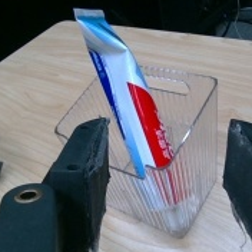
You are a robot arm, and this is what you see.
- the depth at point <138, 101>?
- 25.1 cm
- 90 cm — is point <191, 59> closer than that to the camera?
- yes
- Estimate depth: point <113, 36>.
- 25.5 cm
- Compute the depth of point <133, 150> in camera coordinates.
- 26.3 cm
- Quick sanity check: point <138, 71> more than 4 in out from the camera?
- yes
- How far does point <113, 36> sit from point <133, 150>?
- 9.6 cm
